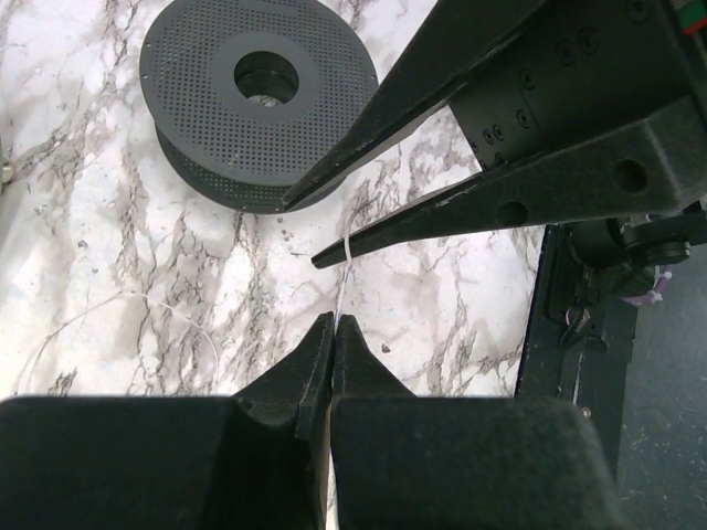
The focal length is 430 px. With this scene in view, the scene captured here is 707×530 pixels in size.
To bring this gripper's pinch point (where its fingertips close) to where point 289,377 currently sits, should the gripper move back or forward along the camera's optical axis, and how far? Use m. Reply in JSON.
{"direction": "back", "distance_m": 0.059}

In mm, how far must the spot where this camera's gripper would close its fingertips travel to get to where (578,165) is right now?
87

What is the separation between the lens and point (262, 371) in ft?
1.221

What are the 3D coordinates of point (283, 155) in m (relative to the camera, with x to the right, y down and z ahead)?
(-0.060, -0.094, 0.354)

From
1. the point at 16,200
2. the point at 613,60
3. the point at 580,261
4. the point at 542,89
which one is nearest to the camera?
the point at 613,60

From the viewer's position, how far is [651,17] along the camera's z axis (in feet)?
0.277

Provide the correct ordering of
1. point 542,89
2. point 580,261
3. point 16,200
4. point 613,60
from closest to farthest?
point 613,60 → point 542,89 → point 16,200 → point 580,261

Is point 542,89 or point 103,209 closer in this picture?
point 542,89

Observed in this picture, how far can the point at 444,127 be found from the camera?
0.485m

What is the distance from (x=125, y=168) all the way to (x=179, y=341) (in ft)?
0.536

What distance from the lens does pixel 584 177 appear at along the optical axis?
10.2 cm

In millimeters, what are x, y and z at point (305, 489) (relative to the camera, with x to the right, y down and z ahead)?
(-7, 32, 62)

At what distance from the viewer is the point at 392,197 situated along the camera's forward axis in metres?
0.446

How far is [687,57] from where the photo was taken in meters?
0.084

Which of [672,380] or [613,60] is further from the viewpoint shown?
[672,380]

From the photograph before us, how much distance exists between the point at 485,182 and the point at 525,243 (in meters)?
0.381

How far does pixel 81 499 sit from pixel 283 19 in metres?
0.433

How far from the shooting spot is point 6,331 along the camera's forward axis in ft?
1.084

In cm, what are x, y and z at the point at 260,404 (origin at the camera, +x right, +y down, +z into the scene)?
(-1.6, 2.3, 7.2)

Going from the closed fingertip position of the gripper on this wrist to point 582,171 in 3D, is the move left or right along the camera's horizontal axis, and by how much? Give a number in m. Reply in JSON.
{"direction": "right", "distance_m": 0.060}

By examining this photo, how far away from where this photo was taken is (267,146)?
0.352 meters

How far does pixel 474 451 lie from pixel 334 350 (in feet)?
0.267

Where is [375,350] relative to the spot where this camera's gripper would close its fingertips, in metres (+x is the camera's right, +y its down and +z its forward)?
(0.023, 0.056, 0.253)

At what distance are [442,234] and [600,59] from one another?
6.2cm

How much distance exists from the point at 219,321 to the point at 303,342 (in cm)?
28.0

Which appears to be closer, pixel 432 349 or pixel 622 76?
pixel 622 76

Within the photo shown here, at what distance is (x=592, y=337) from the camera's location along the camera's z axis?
0.461m
